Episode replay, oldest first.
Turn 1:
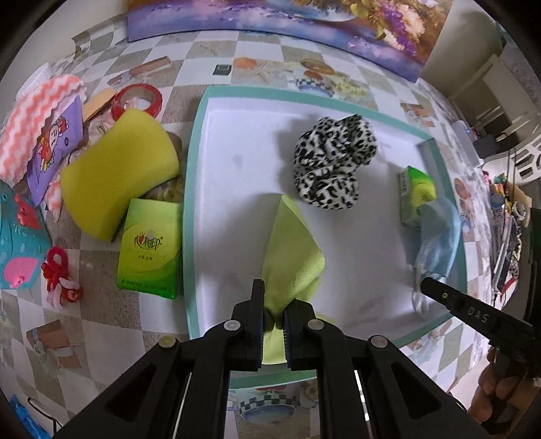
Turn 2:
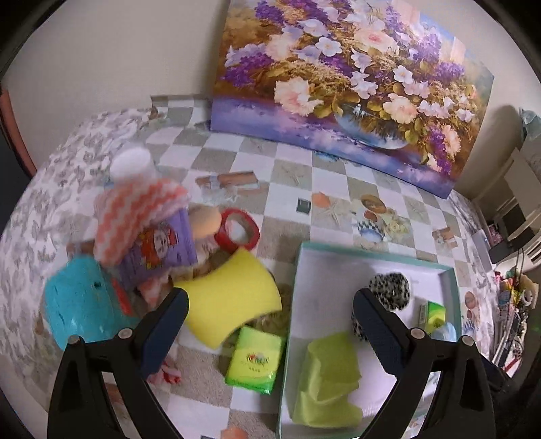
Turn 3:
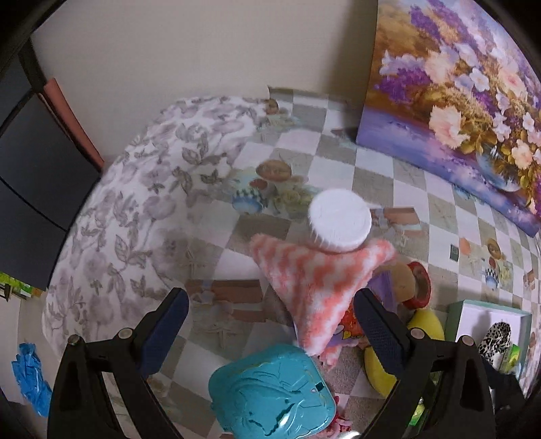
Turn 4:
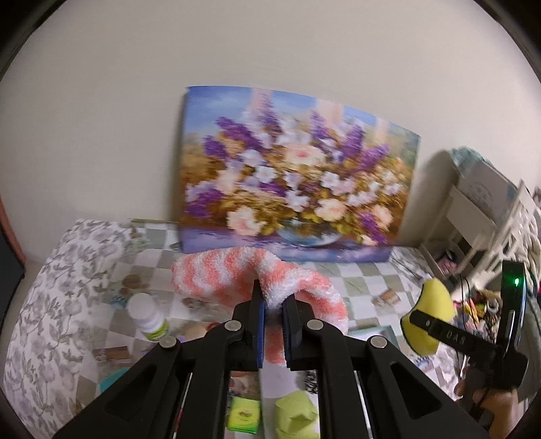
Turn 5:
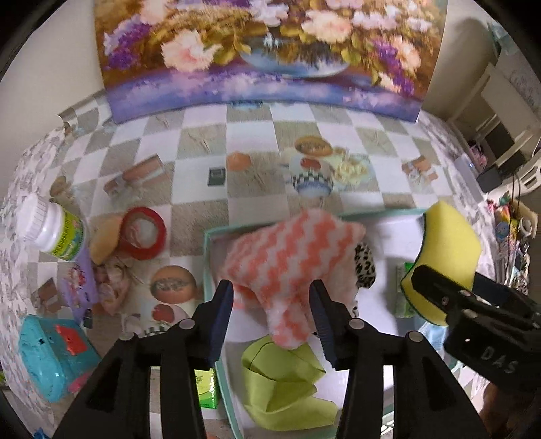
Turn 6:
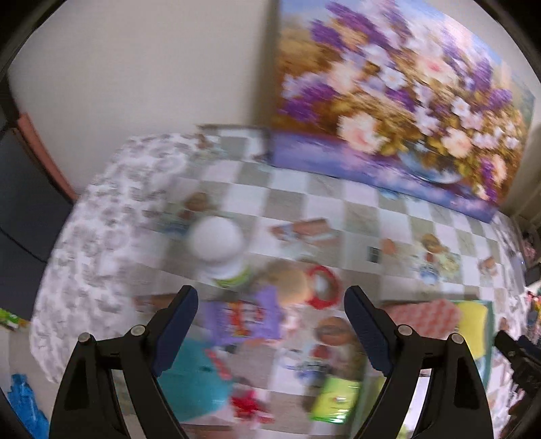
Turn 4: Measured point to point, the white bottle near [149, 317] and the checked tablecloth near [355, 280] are 481mm apart.
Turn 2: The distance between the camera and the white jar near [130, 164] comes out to 172mm.
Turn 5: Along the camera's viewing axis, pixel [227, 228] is 184mm out.
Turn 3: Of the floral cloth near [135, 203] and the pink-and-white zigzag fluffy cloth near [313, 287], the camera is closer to the pink-and-white zigzag fluffy cloth.
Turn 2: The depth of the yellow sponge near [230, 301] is 186mm.
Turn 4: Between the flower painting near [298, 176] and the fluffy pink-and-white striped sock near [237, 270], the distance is 363mm.
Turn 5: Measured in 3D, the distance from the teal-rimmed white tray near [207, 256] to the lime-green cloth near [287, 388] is 149mm.
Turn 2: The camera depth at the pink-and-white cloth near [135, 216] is 175mm.
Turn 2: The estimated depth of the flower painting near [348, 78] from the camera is 274mm.
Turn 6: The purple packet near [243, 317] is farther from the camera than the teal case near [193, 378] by 81mm.
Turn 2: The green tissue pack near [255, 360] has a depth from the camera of 173mm.
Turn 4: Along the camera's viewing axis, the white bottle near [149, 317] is 265mm out.
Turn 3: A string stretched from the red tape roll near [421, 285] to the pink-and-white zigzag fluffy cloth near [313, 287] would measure 178mm.
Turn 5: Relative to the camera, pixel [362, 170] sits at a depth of 261mm.
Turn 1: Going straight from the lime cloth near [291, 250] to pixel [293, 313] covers 42mm.
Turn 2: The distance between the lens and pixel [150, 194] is 178mm.
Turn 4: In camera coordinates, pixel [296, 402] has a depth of 268mm.
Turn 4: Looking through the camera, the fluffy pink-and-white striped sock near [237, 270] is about 126mm away.
